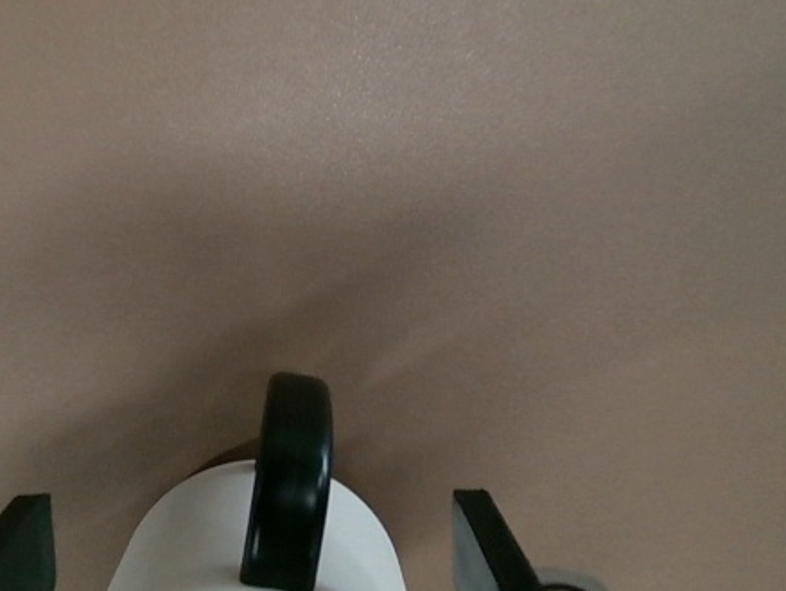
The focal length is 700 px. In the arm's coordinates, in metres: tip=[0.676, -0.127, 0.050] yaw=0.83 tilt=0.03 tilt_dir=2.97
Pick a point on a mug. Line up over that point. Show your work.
Mug: pixel (261, 573)
Spot straight below the gripper: (252, 505)
Error right in the image: about 0.002 m
Error up in the image: about -0.009 m
Image right, in the arm's axes = (cos(yaw), sin(yaw)) = (cos(0.83), sin(0.83)) = (0.675, 0.738)
Image up, in the arm's axes = (-sin(yaw), cos(yaw)) = (-0.738, 0.675)
Move = error right * image right + error up * image up = 0.002 * (0.675, 0.738) + (-0.009) * (-0.738, 0.675) = (0.008, -0.005) m
Target = tip + move = (0.676, -0.127) + (0.008, -0.005) = (0.684, -0.132) m
Length of the move = sqrt(0.008^2 + (-0.005)^2) = 0.009 m
Lined up before the move (within 0.02 m)? 0.009 < 0.02, so yes
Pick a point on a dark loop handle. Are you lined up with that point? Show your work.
Dark loop handle: pixel (296, 446)
Spot straight below the gripper: (252, 505)
Error right in the image: about 0.011 m
Error up in the image: about 0.018 m
Image right, in the arm's axes = (cos(yaw), sin(yaw)) = (cos(0.83), sin(0.83)) = (0.675, 0.738)
Image up, in the arm's axes = (-sin(yaw), cos(yaw)) = (-0.738, 0.675)
Move = error right * image right + error up * image up = 0.011 * (0.675, 0.738) + 0.018 * (-0.738, 0.675) = (-0.006, 0.020) m
Target = tip + move = (0.676, -0.127) + (-0.006, 0.020) = (0.670, -0.107) m
Length of the move = sqrt((-0.006)^2 + 0.020^2) = 0.021 m
Lined up (within 0.02 m)? 0.021 >= 0.02, so no
